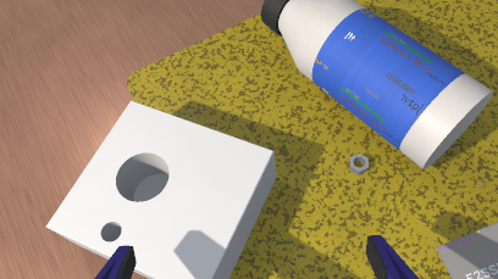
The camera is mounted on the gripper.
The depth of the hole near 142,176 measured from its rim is 2.4cm.
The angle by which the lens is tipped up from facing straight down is 31 degrees.
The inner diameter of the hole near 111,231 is 1.0cm.
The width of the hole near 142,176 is 2.6cm.
